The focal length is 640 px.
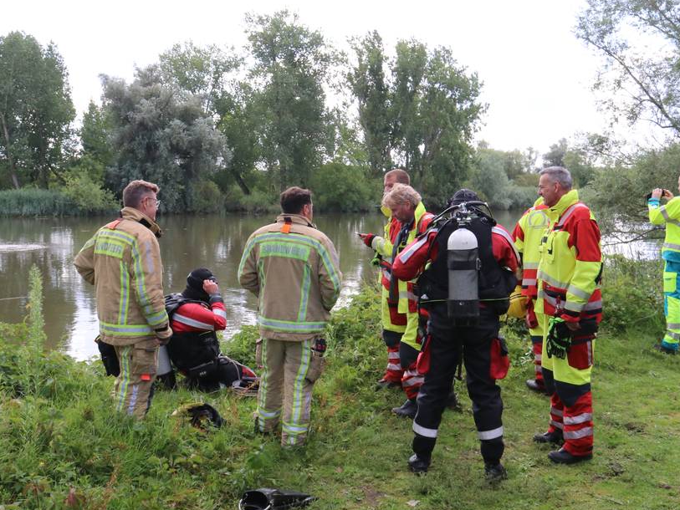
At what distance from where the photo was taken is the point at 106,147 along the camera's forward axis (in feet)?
163

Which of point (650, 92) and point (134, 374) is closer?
point (134, 374)

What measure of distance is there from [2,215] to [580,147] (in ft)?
116

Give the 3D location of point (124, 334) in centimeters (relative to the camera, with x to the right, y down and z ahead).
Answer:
(-158, 58, 466)

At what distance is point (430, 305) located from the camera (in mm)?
4383

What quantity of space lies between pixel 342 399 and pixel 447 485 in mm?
1732

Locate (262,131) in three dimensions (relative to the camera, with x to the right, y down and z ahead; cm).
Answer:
(-613, -973, 5030)

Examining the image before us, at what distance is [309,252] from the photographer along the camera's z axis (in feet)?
15.4

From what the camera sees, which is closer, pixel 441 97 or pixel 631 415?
pixel 631 415

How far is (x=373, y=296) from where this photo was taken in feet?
31.8

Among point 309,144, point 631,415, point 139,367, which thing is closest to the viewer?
point 139,367

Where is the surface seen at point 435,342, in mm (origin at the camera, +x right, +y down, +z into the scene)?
(654, 599, 4375)

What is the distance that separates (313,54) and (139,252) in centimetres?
4790

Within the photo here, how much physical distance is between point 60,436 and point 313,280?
6.44 ft

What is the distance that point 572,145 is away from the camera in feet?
69.8

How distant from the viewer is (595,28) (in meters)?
19.8

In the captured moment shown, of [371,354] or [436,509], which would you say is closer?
[436,509]

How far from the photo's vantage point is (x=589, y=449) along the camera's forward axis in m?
4.63

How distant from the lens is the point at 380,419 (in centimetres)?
543

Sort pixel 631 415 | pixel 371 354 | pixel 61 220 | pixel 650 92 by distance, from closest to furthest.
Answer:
pixel 631 415 → pixel 371 354 → pixel 650 92 → pixel 61 220

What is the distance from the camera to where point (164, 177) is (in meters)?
42.5

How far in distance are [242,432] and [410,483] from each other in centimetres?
139

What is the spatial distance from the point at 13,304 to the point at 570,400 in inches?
521
